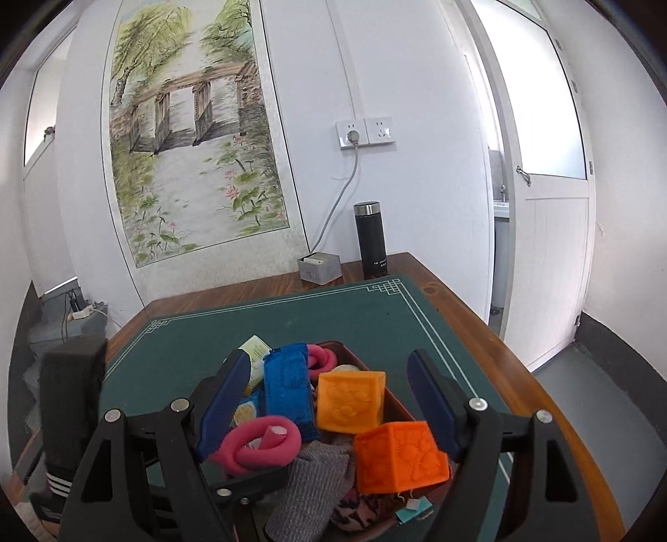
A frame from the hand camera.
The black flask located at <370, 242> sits 65.4 cm from the camera.
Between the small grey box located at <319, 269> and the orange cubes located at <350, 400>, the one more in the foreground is the orange cubes.
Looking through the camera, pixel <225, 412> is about 8.0 cm away.
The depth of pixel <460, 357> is 33.2 cm.
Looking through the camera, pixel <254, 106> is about 62.8 cm away.
